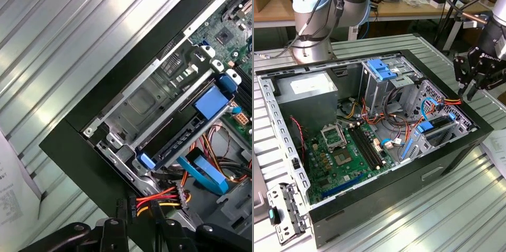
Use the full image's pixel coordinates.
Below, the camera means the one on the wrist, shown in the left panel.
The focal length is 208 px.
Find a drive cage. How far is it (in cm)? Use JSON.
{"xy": [138, 105], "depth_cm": 35.4}
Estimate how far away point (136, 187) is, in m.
0.192
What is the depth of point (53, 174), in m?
0.367
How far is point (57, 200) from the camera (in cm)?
36.8
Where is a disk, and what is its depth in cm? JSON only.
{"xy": [180, 140], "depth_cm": 20.6}
